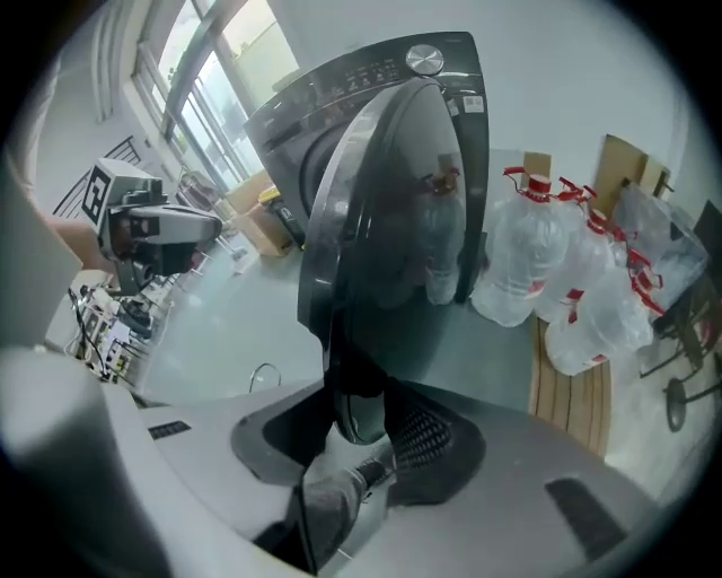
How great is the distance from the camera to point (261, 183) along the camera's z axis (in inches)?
49.45

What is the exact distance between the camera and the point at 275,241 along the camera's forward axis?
1.358m

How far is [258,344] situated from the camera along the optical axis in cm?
93.1

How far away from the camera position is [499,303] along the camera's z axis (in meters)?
0.527

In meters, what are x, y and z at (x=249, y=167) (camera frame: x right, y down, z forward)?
(-1.504, -1.659, 1.778)

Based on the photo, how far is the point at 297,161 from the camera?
1.257 feet

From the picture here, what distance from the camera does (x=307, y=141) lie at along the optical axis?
1.075ft

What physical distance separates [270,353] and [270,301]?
0.415 meters

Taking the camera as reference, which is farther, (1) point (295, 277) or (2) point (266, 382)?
(1) point (295, 277)

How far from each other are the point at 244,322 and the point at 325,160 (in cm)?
120.9

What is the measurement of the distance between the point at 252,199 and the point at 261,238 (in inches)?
14.23

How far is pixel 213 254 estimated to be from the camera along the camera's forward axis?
2.378 meters

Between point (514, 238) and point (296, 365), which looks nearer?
point (514, 238)

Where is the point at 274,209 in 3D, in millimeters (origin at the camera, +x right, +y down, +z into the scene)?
(-582, -544, 1021)

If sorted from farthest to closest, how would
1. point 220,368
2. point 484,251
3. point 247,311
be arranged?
point 247,311 → point 220,368 → point 484,251

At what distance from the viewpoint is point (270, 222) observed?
4.135ft

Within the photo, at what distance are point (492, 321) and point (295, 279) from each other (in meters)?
1.213
